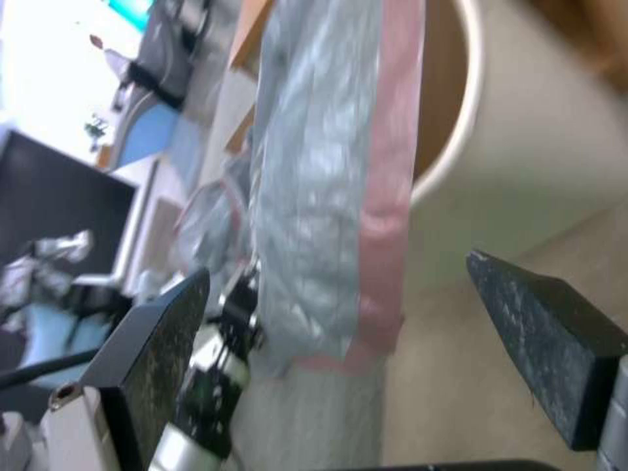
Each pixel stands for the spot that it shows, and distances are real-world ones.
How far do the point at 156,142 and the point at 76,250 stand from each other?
3.060 metres

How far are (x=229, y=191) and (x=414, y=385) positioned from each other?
0.684 meters

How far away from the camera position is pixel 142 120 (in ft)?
15.452

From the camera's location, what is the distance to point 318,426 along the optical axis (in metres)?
0.760

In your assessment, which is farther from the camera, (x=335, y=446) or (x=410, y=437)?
(x=335, y=446)

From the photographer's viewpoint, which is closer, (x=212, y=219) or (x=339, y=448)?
(x=339, y=448)

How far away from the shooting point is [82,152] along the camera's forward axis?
15.652ft

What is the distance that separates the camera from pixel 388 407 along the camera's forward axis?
609 millimetres

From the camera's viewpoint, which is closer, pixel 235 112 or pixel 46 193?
pixel 235 112

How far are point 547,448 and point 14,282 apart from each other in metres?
2.138

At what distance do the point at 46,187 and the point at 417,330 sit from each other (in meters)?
5.647

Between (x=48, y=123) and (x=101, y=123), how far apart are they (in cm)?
63.8

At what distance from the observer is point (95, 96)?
4.672 metres

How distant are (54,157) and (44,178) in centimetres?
28.0

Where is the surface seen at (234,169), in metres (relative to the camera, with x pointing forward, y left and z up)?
(0.983, 0.251, 0.153)

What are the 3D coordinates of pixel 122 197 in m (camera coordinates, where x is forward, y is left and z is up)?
(5.033, 3.072, 0.460)

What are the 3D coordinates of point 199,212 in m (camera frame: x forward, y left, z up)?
(1.197, 0.437, 0.065)

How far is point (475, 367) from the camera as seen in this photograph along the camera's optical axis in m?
0.504

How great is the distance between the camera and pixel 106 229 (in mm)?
4834

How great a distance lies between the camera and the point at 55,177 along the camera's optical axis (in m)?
4.572

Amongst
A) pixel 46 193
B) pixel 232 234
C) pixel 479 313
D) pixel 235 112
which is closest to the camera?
pixel 479 313

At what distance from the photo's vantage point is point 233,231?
3.558ft

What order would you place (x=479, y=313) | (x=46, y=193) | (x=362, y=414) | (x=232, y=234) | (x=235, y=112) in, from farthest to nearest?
(x=46, y=193)
(x=235, y=112)
(x=232, y=234)
(x=362, y=414)
(x=479, y=313)
